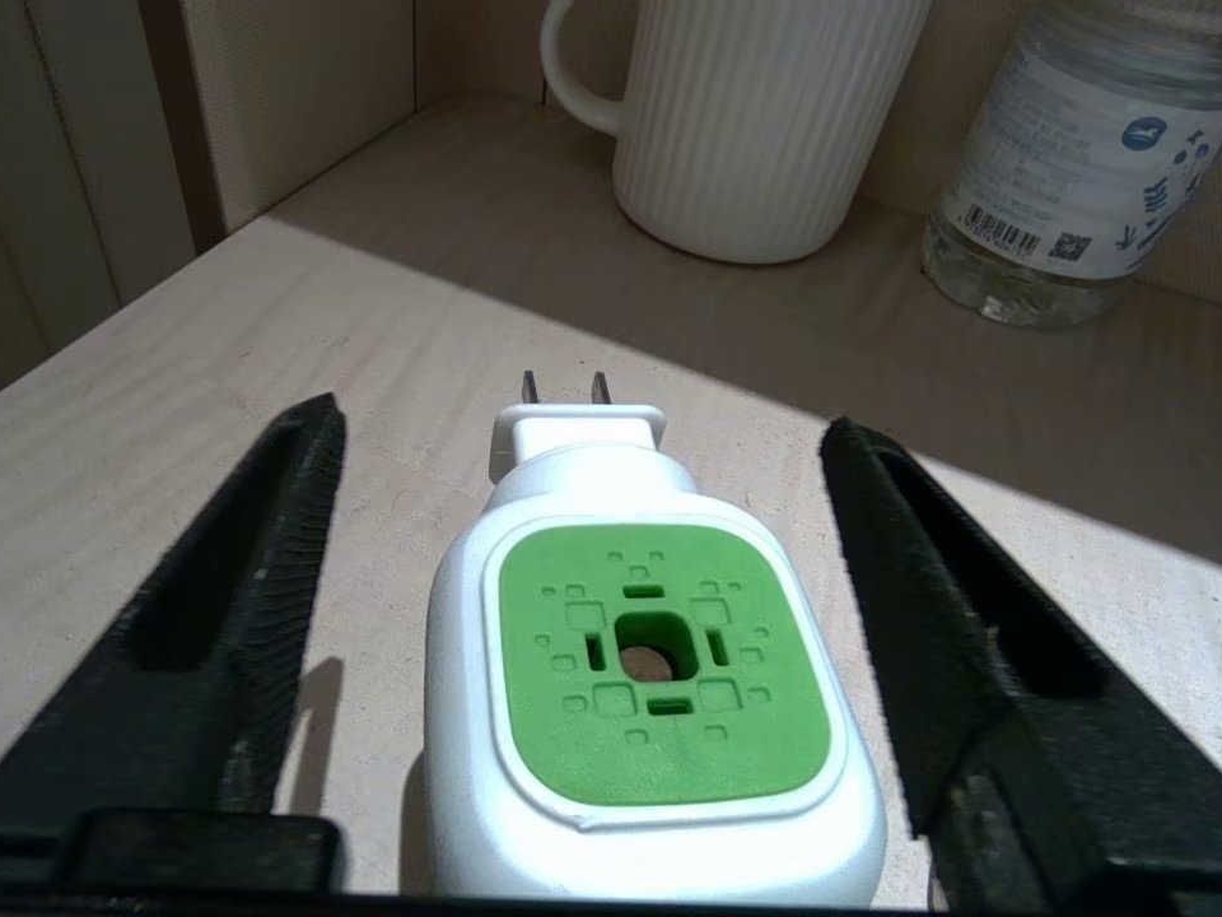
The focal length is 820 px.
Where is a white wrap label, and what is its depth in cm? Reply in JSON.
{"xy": [1081, 153], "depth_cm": 24.3}
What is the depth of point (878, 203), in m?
0.34
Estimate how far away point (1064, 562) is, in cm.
21.1
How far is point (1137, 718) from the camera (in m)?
0.07
